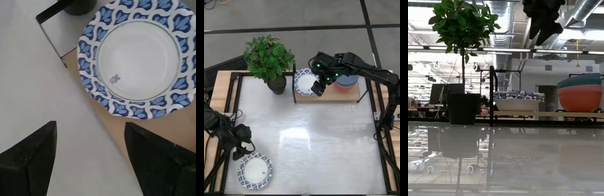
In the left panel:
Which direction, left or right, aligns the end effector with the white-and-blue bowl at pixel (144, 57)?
Right
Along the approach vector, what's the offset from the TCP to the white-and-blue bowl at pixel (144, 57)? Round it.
8 inches
